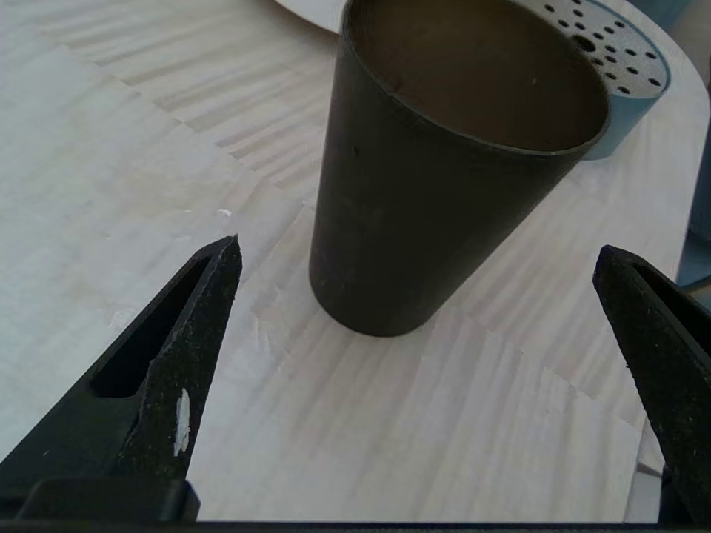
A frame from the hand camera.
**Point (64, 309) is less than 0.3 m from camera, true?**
yes

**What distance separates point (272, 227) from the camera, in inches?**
9.8

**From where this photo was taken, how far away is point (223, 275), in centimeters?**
12.4

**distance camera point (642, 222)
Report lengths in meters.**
0.310

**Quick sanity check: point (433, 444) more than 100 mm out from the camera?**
yes

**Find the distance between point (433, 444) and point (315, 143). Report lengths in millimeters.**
184

